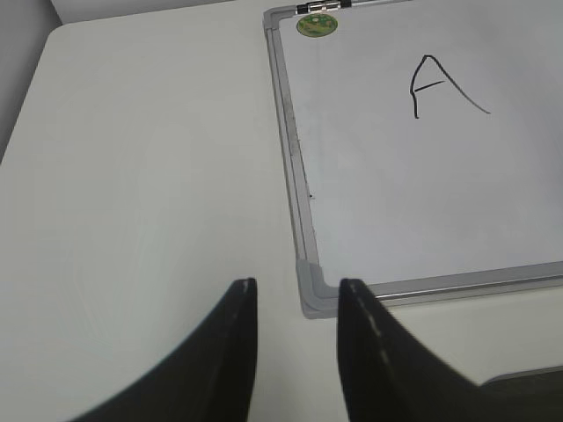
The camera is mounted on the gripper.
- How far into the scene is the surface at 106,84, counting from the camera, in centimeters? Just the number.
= 55.6
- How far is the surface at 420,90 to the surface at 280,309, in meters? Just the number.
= 0.304
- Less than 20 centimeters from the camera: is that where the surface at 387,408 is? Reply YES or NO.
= YES.
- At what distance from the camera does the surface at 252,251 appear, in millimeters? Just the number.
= 390
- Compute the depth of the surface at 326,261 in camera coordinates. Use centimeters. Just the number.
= 37.7
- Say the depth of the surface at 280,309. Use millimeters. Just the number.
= 356
